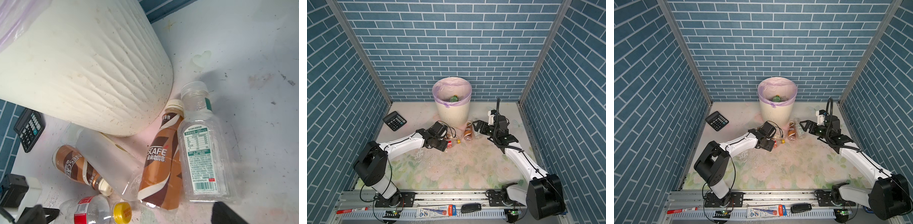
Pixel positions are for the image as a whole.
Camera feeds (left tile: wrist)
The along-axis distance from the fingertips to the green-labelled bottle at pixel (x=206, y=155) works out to 99 millimeters.
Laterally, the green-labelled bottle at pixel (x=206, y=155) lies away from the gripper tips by 99 millimeters right.
